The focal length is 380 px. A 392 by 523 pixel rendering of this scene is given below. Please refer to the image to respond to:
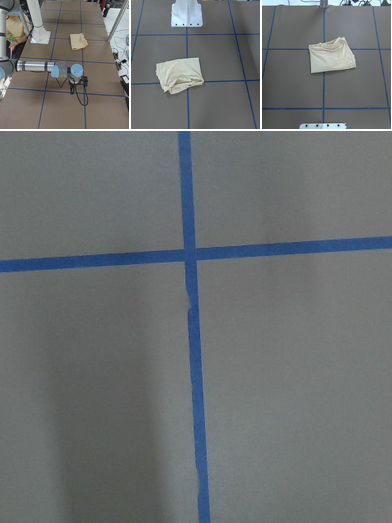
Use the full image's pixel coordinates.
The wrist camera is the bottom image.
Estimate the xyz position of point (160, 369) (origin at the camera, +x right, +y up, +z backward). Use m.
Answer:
(-0.030, -0.036, -0.322)

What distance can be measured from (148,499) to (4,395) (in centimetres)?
15.4

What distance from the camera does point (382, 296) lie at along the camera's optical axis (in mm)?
315

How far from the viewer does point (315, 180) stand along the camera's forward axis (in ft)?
1.01

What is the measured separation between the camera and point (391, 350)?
1.044ft

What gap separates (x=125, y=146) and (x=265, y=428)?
0.26 meters

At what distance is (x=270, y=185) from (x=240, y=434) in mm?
211

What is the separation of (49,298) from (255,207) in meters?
0.19

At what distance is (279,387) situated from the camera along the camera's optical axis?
1.055ft

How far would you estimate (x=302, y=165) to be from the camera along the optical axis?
309mm

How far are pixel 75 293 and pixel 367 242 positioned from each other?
247mm

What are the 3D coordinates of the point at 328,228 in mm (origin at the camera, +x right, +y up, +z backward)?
(110, 81, -312)

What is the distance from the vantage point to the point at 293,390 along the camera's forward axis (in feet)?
1.05

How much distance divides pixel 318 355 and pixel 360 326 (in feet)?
0.14

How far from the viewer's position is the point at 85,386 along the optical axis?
1.062 feet

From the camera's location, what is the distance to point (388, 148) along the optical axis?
1.008 ft

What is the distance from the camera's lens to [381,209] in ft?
1.02

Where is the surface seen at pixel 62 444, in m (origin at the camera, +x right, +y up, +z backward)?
(-0.116, -0.102, -0.327)
